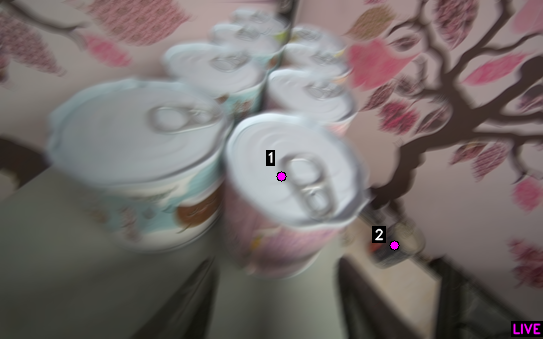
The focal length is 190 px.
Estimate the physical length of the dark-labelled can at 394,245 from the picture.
approx. 12.6 centimeters
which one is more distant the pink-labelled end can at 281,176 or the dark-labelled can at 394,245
the dark-labelled can
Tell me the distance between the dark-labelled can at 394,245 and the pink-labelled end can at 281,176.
approx. 50.1 centimeters
